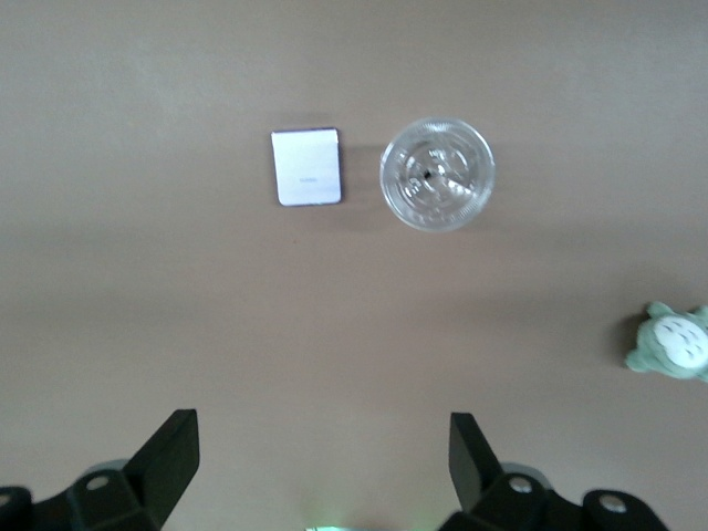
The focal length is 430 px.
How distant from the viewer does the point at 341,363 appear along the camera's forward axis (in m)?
0.591

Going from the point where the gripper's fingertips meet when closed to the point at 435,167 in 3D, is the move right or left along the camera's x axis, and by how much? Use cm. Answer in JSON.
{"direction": "right", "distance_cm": 7.8}

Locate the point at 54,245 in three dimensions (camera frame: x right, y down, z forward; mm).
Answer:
(-398, -29, 559)

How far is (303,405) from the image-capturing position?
61.3 cm

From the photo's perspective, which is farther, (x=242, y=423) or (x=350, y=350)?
(x=242, y=423)

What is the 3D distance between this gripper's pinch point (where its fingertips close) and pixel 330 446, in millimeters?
511

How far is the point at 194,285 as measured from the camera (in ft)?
1.861

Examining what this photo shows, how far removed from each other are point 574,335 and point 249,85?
20.31 inches

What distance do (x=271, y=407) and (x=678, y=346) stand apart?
1.723 ft

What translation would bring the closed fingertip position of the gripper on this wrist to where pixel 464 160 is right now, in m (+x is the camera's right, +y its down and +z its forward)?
(0.103, -0.151, 0.204)

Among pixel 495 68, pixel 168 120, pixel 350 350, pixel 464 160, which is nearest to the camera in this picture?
pixel 464 160

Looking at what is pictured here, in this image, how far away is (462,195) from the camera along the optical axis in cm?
37.5

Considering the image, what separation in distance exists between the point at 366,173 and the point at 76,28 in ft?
1.210

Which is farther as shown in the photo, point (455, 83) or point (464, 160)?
point (455, 83)

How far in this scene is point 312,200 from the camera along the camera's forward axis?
514 millimetres

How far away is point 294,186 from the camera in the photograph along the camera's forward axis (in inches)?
20.06

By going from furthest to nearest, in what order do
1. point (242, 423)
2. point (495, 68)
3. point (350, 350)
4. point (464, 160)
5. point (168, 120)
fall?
1. point (242, 423)
2. point (350, 350)
3. point (168, 120)
4. point (495, 68)
5. point (464, 160)

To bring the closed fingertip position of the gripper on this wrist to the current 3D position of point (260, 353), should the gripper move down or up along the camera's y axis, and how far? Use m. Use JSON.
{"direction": "down", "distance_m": 0.060}

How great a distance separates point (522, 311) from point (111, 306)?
55.3 centimetres

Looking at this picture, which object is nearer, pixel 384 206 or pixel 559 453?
pixel 384 206

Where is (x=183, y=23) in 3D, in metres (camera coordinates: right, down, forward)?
(-0.196, -0.274, 0.477)

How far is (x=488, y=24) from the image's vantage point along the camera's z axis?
46.4cm

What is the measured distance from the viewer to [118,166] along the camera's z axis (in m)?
0.526

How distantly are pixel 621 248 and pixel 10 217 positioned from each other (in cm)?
78.0

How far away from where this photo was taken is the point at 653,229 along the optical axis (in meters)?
0.520

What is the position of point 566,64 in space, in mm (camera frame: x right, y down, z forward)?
(234, -225, 471)

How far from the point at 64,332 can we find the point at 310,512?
1.490 ft
